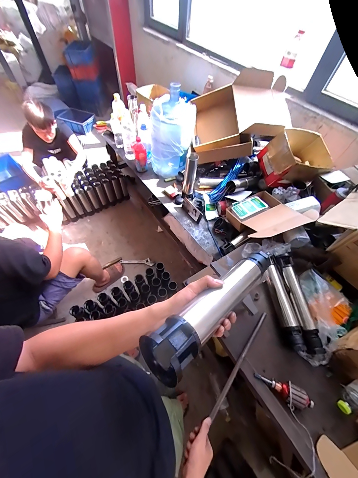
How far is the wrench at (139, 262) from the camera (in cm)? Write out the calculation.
Opposite edges: (120, 260), (155, 262)
Physical size across the line of sight ≈ 29.4 cm
Size in pixels = √((155 - 120)² + (262 - 260)²) = 35 px
Focal length ≈ 190 px
Distance from the camera = focal length × physical size / size in pixels = 190 × 29.4 / 35 = 159.6 cm
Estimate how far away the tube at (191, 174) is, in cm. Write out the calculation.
Opposite edges: (193, 152), (186, 196)
Physical size across the line of sight ≈ 25.3 cm
Size in pixels = √((193 - 186)² + (196 - 152)²) = 45 px
Distance from the camera = focal length × physical size / size in pixels = 190 × 25.3 / 45 = 106.8 cm
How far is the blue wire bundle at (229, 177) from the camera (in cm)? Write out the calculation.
Opposite edges: (244, 162), (211, 201)
Physical size across the line of sight ≈ 31.7 cm
Size in pixels = √((244 - 211)² + (201 - 162)²) = 51 px
Distance from the camera = focal length × physical size / size in pixels = 190 × 31.7 / 51 = 118.1 cm
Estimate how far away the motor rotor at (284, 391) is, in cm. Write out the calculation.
Opposite edges: (255, 373), (309, 408)
Physical size across the line of sight ≈ 20.8 cm
Size in pixels = √((309 - 255)² + (408 - 373)²) = 64 px
Distance from the camera = focal length × physical size / size in pixels = 190 × 20.8 / 64 = 61.8 cm
